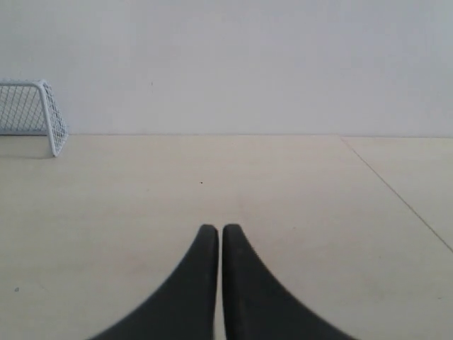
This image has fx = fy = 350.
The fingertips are 21.0cm off the work surface.
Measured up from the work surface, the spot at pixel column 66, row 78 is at 10.6cm.
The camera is 29.5cm above the work surface.
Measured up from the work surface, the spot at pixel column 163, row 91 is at 9.0cm.
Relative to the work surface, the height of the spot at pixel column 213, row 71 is 12.9cm.
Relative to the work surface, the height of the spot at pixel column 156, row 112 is 4.8cm.
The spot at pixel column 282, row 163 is 0.0cm above the work surface.
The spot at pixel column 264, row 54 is 16.3cm above the work surface.
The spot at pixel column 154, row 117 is 3.7cm above the work surface.
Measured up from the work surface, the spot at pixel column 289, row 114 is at 4.9cm.
